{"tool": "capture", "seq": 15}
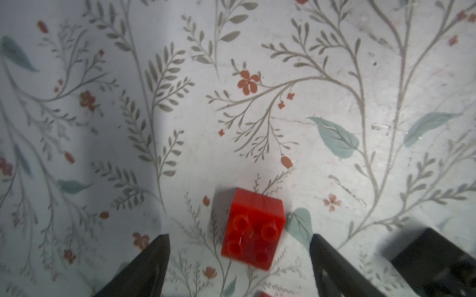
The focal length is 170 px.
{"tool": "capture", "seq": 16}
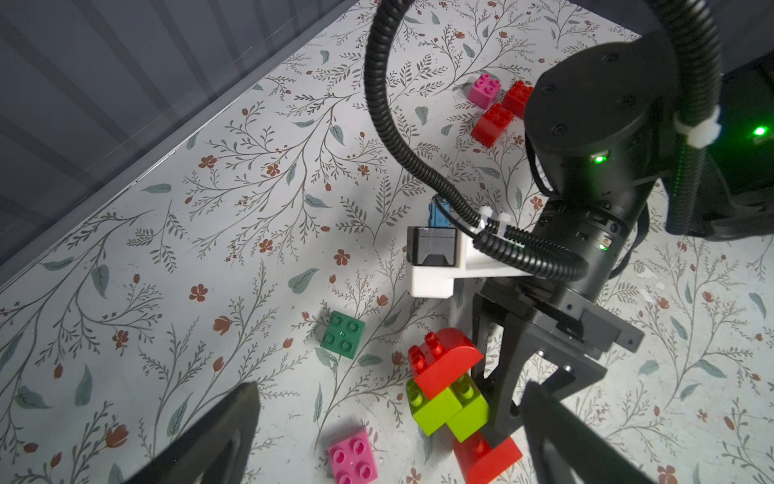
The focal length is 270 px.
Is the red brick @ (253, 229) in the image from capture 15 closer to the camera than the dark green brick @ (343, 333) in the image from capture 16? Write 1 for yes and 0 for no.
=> 1
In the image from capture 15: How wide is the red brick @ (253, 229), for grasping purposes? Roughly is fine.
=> 3 cm
